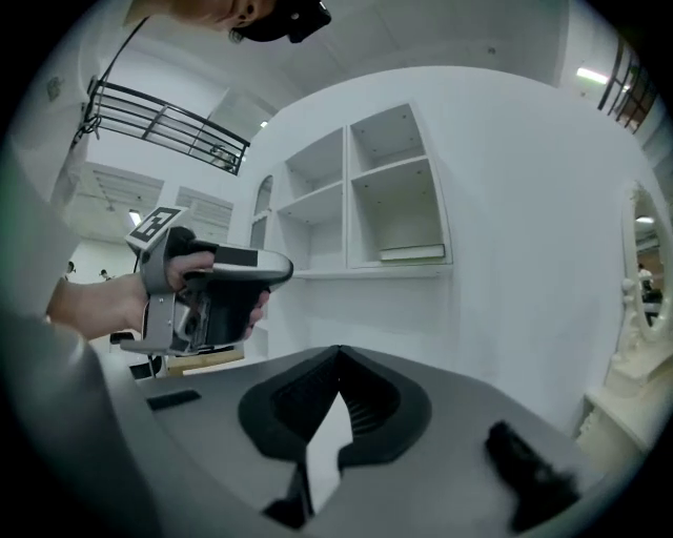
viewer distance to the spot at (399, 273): 18.6 in.
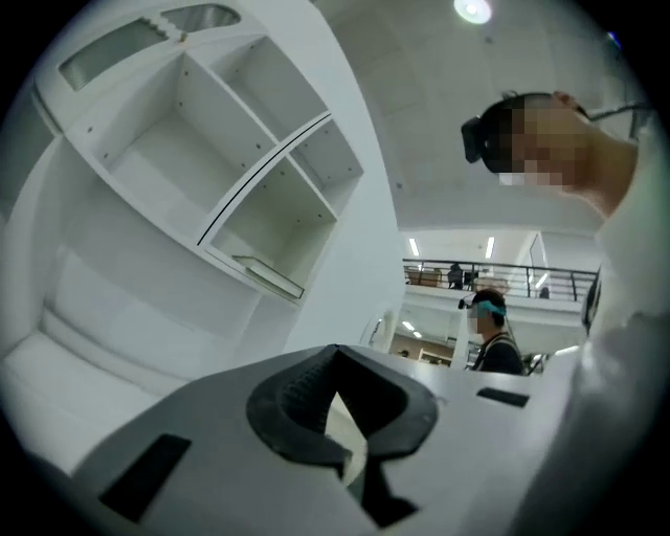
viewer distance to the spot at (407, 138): 124.5 in.
